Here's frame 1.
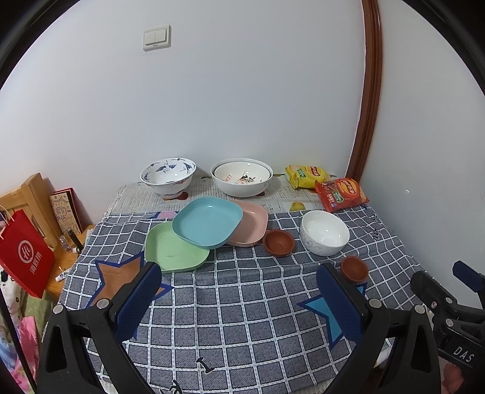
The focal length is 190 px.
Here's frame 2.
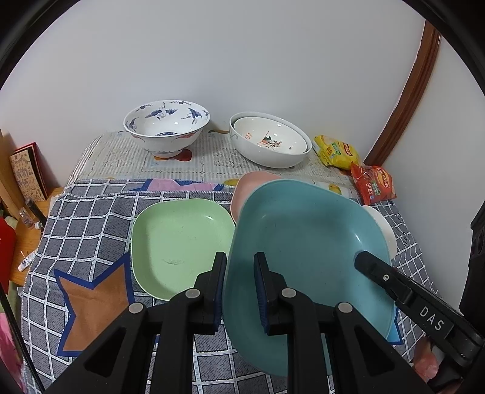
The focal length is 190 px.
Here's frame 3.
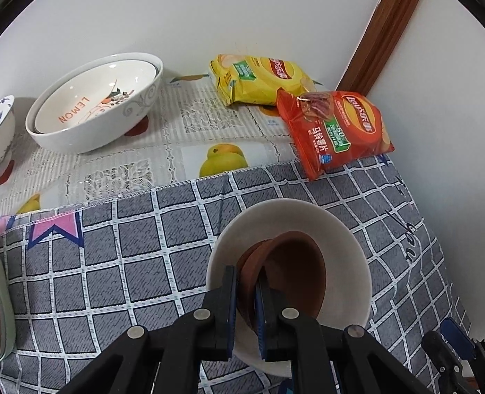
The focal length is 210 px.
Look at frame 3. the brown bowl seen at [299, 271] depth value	5.2in
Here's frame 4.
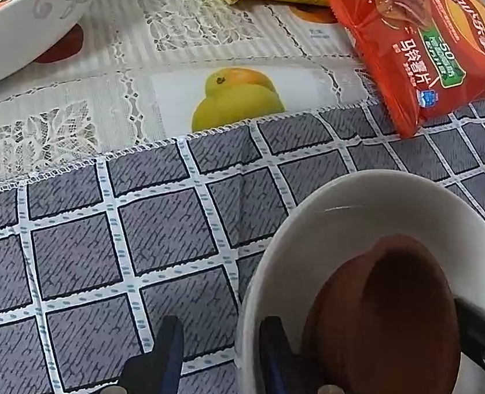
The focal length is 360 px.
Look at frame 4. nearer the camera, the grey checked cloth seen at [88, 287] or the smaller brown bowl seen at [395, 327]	the smaller brown bowl
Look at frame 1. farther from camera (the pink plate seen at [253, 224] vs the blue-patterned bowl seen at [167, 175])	the blue-patterned bowl
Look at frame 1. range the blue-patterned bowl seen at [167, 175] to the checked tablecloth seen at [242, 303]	19.4in
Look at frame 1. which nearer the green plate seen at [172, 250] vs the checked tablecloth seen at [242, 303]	the checked tablecloth
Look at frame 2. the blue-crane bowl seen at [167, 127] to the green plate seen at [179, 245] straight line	11.8in
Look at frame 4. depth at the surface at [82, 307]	5.2in
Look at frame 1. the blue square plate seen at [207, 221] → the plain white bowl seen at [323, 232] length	11.4in
